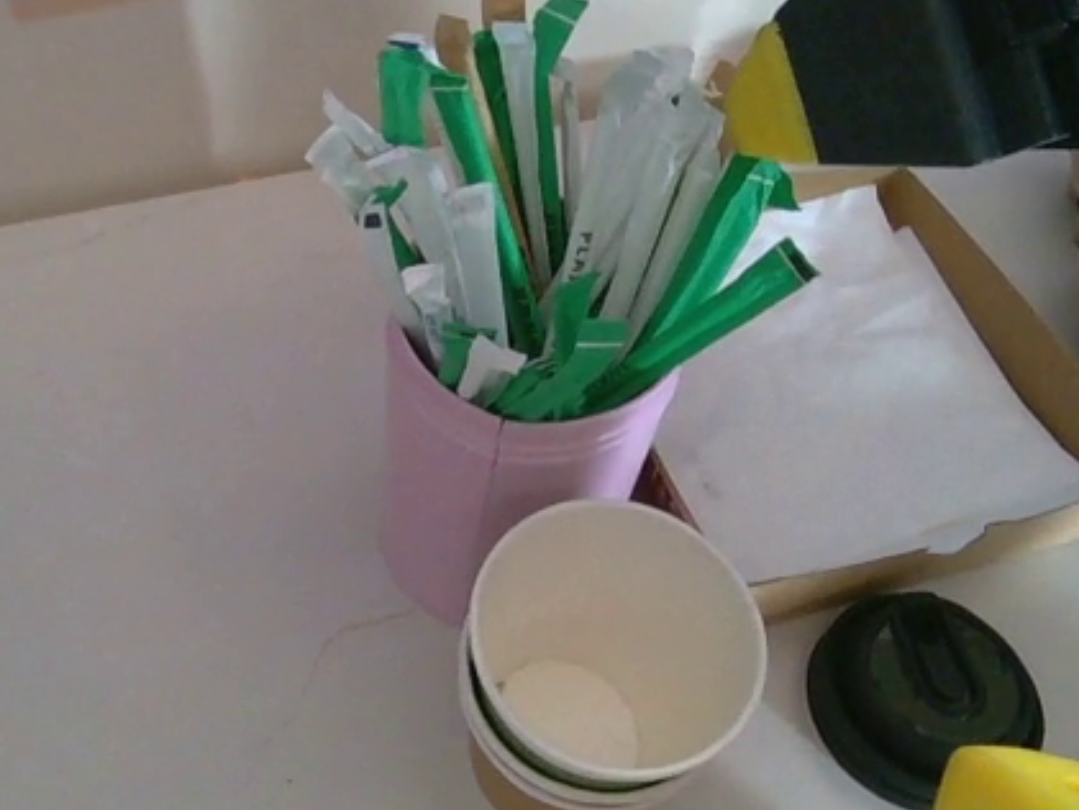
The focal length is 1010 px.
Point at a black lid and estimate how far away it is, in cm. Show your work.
Position in the image: (913, 680)
Opposite edges: (825, 744), (1004, 644)
Size in pixels = √((1004 − 825)² + (744 − 644)²) = 205 px
Actual size ≈ 8.5 cm
Depth = focal length × actual size / size in pixels = 1010 × 8.5 / 205 = 41.9 cm
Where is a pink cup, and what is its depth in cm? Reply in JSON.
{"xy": [467, 470], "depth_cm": 33.8}
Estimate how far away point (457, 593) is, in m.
0.411
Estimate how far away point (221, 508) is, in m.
0.466
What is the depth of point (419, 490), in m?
0.373
